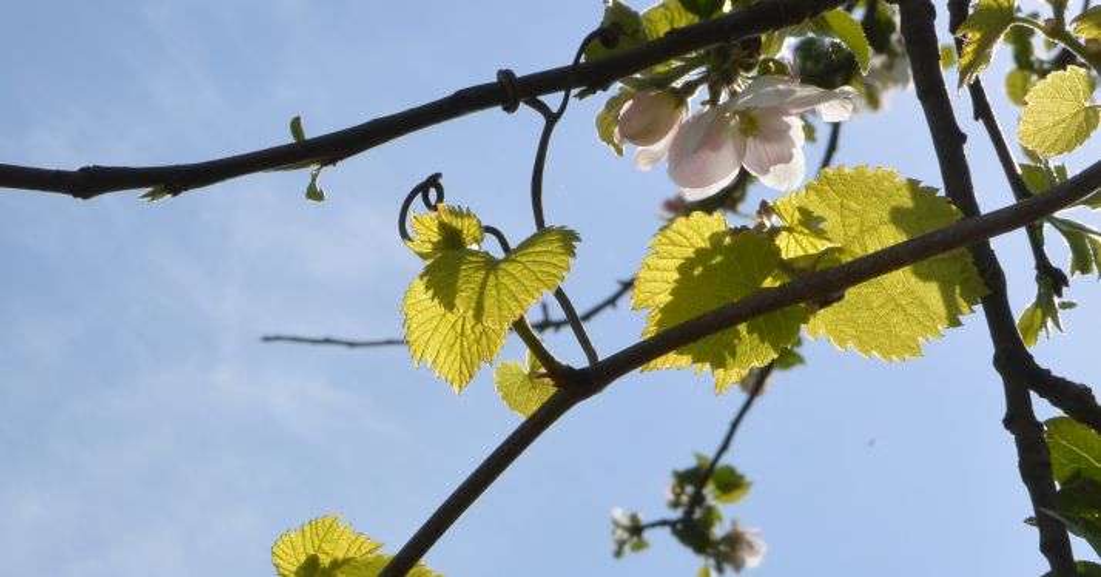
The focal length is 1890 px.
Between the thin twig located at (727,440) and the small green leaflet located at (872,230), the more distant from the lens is the thin twig.
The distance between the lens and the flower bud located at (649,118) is 50.2 centimetres.
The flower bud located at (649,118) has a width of 1.4 centimetres.
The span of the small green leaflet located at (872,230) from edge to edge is 4.9 centimetres.
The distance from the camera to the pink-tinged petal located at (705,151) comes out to 51.8 centimetres.
